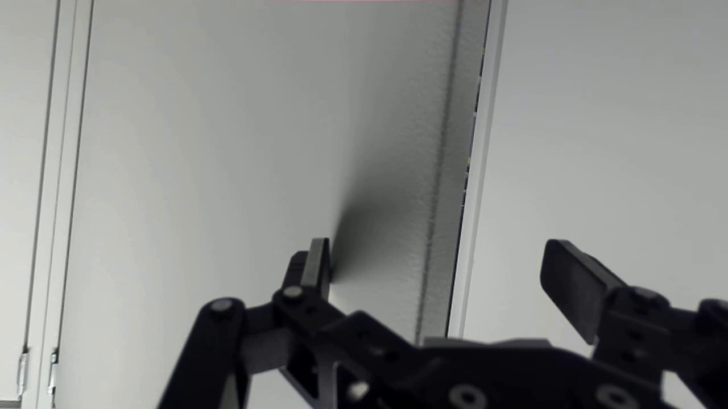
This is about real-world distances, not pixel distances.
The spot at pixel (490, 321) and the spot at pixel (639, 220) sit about 0.310 metres from each other.
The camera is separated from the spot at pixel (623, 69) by 0.663 metres.
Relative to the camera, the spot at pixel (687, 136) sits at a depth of 0.666 metres.
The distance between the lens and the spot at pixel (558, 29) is 0.672 metres.
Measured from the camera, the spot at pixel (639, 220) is 0.673 metres away.
